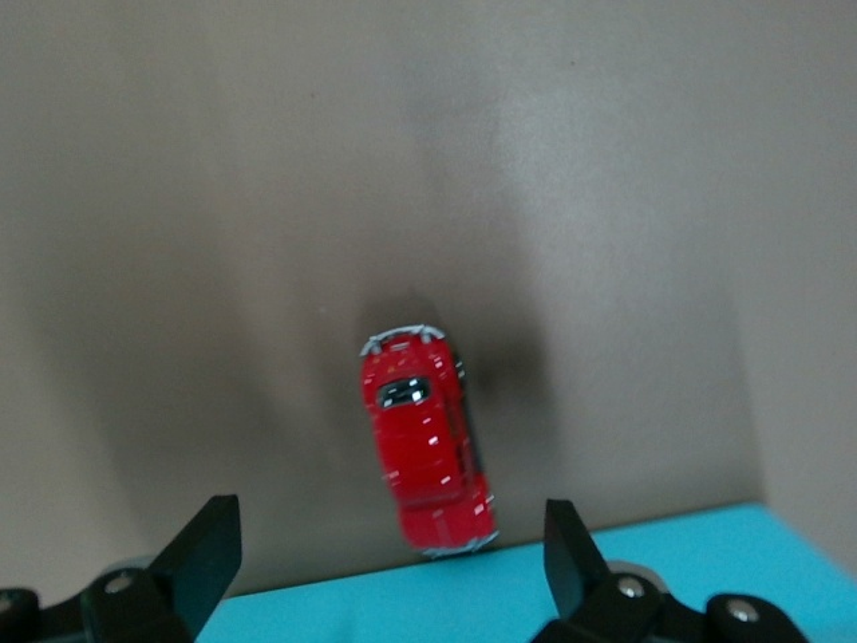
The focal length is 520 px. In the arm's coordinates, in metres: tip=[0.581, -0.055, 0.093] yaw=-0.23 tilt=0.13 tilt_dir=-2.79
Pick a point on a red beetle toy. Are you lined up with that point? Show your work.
Red beetle toy: pixel (426, 442)
Going straight down, the gripper lands at: (420, 437)
Error right in the image ≈ 0.003 m
Error up in the image ≈ -0.002 m
Image right, in the arm's axes = (cos(yaw), sin(yaw)) = (cos(-0.23), sin(-0.23)) = (0.974, -0.228)
Image up, in the arm's axes = (-sin(yaw), cos(yaw)) = (0.228, 0.974)
Move = error right × image right + error up × image up = 0.003 × (0.974, -0.228) + (-0.002) × (0.228, 0.974) = (0.002, -0.003) m
Target = tip + move = (0.581, -0.055) + (0.002, -0.003) = (0.583, -0.058) m
Length of the move = √(0.002² + (-0.003)²) = 0.004 m
Lined up (within 0.02 m)? 0.004 < 0.02, so yes
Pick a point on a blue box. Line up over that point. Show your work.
Blue box: pixel (536, 598)
Going straight down, the gripper lands at: (420, 437)
Error right in the image ≈ 0.051 m
Error up in the image ≈ -0.071 m
Image right, in the arm's axes = (cos(yaw), sin(yaw)) = (cos(-0.23), sin(-0.23)) = (0.974, -0.228)
Image up, in the arm's axes = (-sin(yaw), cos(yaw)) = (0.228, 0.974)
Move = error right × image right + error up × image up = 0.051 × (0.974, -0.228) + (-0.071) × (0.228, 0.974) = (0.033, -0.081) m
Target = tip + move = (0.581, -0.055) + (0.033, -0.081) = (0.614, -0.136) m
Length of the move = √(0.033² + (-0.081)²) = 0.087 m
Already lined up (within 0.02 m)? 0.087 ≥ 0.02, so no
